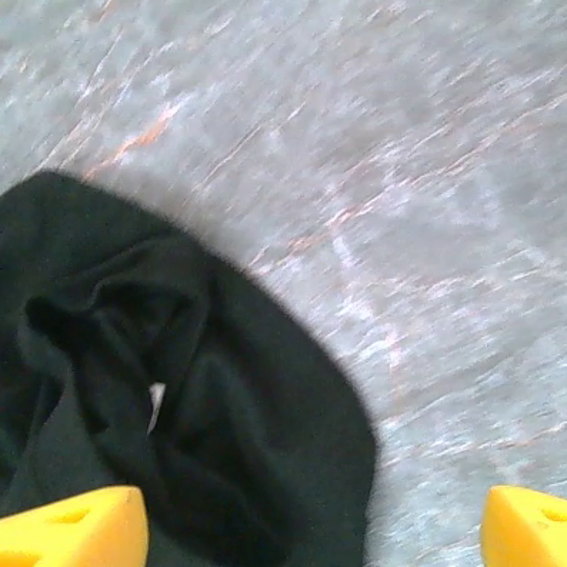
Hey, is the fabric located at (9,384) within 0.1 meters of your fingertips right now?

nope

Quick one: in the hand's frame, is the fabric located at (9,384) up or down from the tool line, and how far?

down: 0.070 meters

